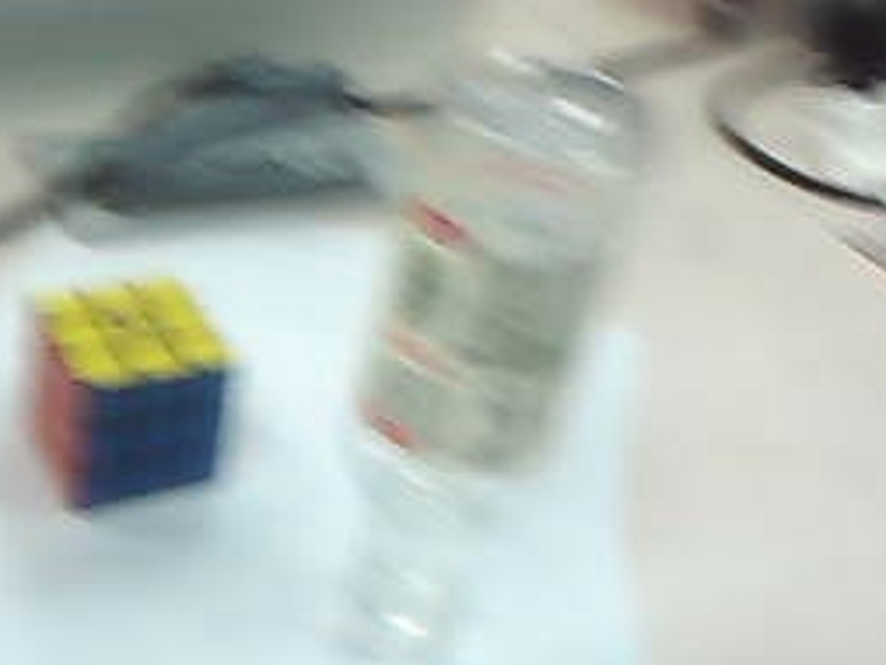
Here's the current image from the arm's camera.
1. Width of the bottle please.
5.4 cm
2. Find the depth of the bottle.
42.1 cm
